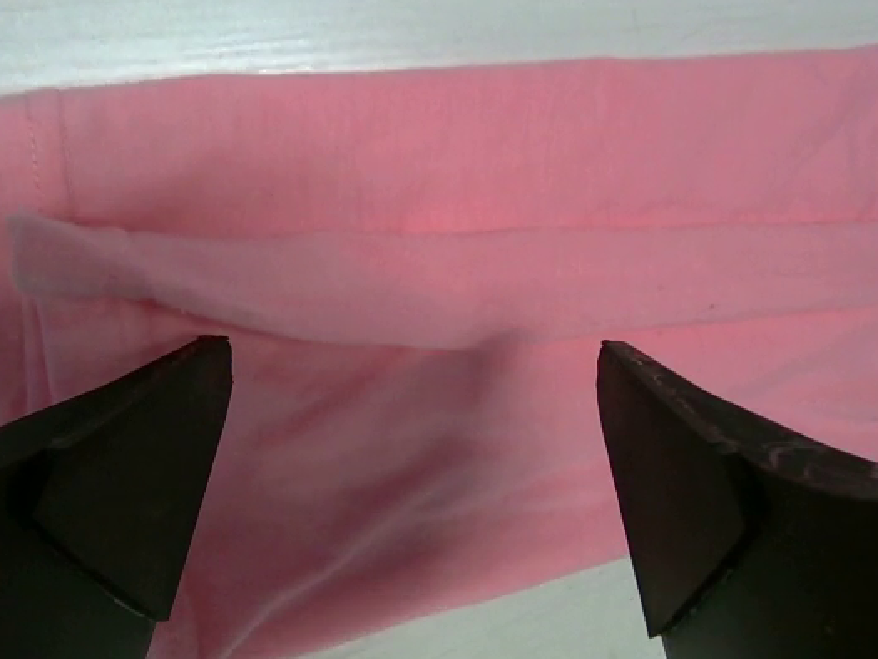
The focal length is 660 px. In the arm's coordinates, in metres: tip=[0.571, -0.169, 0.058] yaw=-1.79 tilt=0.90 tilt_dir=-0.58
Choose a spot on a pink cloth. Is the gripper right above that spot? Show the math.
Pink cloth: pixel (415, 248)
Where the gripper would land: (358, 332)
Gap right in the picture ≈ 0.017 m
Gap up in the picture ≈ 0.023 m
Picture right, in the arm's axes = (cos(yaw), sin(yaw)) = (cos(-1.79), sin(-1.79)) = (-0.217, -0.976)
Picture up, in the arm's axes = (-sin(yaw), cos(yaw)) = (0.976, -0.217)
Move = gap right × picture right + gap up × picture up = 0.017 × (-0.217, -0.976) + 0.023 × (0.976, -0.217) = (0.019, -0.022) m
Target = tip + move = (0.571, -0.169) + (0.019, -0.022) = (0.590, -0.191) m
Distance to move = √(0.019² + (-0.022)²) = 0.029 m
Lined up (within 0.02 m)? 0.029 ≥ 0.02, so no
